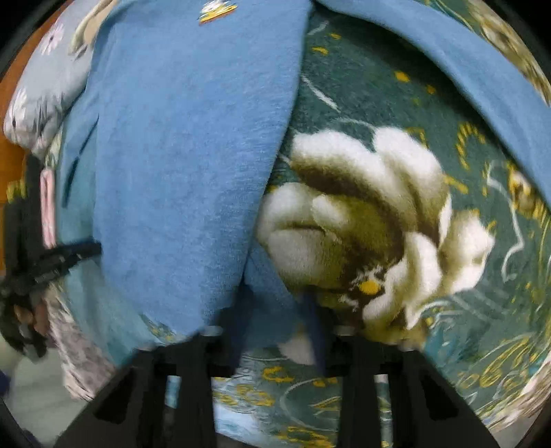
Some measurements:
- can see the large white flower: YES.
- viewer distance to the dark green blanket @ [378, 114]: 9.0 centimeters.
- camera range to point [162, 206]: 14.3 centimeters.
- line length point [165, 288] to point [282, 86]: 17.3 centimeters.
